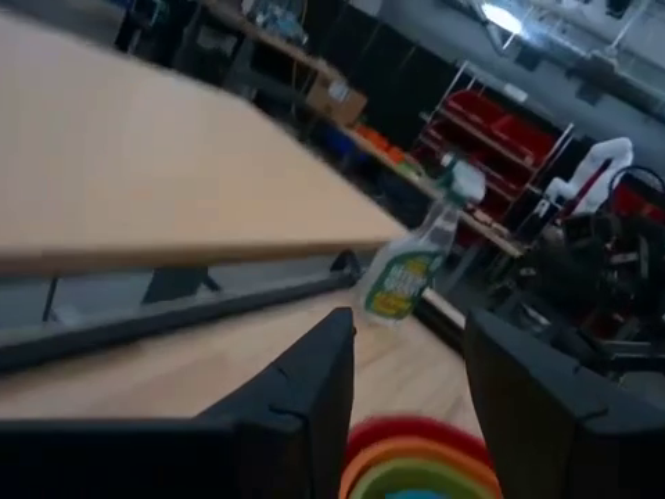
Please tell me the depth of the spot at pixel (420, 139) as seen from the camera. About 419.0cm from the camera.
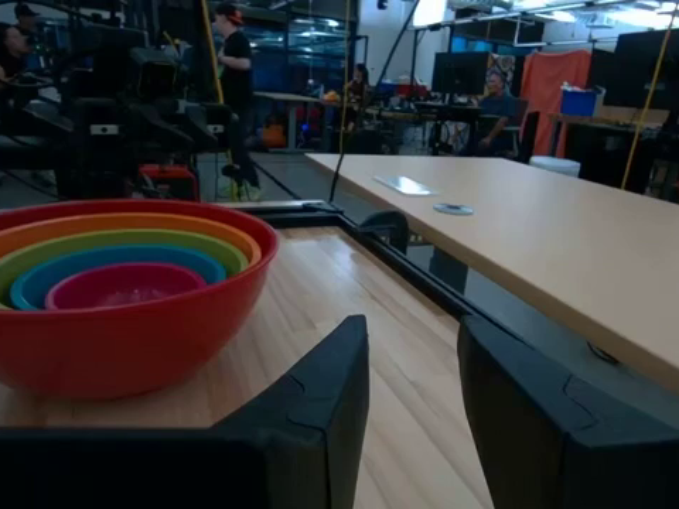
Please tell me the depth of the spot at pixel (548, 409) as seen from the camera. About 6.2cm from the camera.
